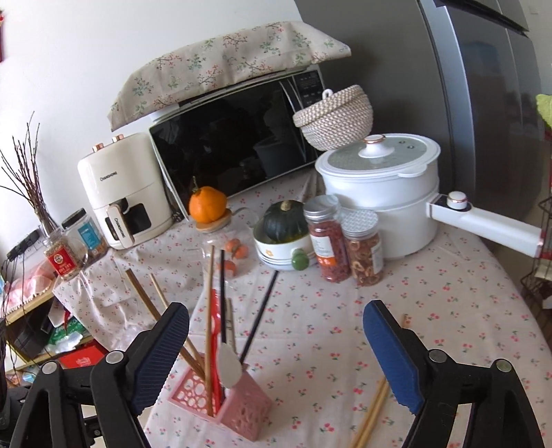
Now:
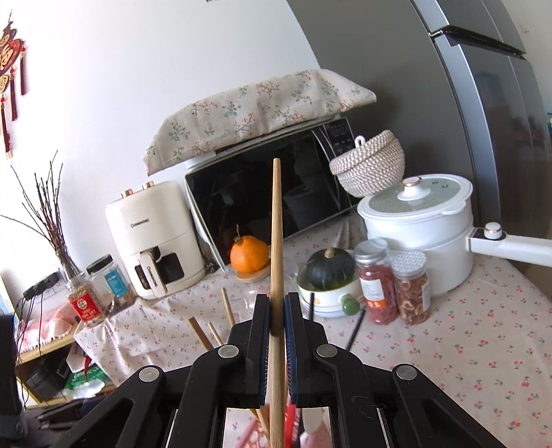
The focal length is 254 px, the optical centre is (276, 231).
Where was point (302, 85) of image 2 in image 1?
[272, 37]
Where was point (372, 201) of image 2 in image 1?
[333, 156]
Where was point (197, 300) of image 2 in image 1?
[163, 249]
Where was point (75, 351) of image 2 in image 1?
[56, 306]
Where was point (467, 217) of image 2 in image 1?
[431, 182]
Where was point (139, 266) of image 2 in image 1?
[108, 218]
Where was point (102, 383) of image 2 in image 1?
[80, 335]
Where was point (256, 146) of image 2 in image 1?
[220, 97]
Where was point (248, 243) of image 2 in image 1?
[205, 194]
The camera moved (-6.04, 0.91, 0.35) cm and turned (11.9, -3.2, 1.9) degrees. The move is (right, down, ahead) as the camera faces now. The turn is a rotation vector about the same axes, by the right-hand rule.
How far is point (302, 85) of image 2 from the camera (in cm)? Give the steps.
In image 1: (272, 37)
Lens distortion: too large to triangulate
Estimated depth ≈ 57.0 cm
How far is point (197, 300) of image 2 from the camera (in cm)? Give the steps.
In image 1: (163, 249)
Lens distortion: too large to triangulate
Estimated depth ≈ 65.5 cm
